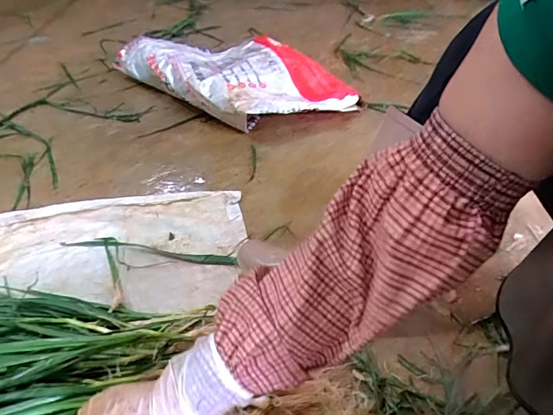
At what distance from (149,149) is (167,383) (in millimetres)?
781

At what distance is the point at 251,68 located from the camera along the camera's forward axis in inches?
44.39

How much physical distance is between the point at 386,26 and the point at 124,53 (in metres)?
1.26

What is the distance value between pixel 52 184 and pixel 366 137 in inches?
30.03

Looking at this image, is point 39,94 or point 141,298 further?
point 39,94

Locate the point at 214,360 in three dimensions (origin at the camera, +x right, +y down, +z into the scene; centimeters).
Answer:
(-4.9, 12.2, 33.0)

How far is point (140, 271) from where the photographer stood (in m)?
0.72

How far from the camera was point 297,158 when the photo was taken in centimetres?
102.2

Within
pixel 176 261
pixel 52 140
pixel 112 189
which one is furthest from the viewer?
pixel 52 140

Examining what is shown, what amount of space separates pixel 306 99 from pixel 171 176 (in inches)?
16.59

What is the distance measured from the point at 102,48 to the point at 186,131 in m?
0.64

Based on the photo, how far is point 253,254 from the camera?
679 millimetres

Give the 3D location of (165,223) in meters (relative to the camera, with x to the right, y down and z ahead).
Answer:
(-0.217, 0.030, 0.809)

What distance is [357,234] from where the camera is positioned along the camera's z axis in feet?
1.00

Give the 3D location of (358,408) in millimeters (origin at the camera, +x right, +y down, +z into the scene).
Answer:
(107, 263, 541)

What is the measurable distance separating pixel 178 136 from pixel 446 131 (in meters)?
0.91

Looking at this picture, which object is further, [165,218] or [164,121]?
[164,121]

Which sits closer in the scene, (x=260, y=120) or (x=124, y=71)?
(x=260, y=120)

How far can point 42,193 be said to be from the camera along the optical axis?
890 mm

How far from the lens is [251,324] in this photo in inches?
12.64

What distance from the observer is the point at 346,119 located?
1.19m

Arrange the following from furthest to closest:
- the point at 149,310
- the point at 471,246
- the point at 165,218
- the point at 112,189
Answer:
1. the point at 112,189
2. the point at 165,218
3. the point at 149,310
4. the point at 471,246

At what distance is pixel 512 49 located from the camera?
226 mm
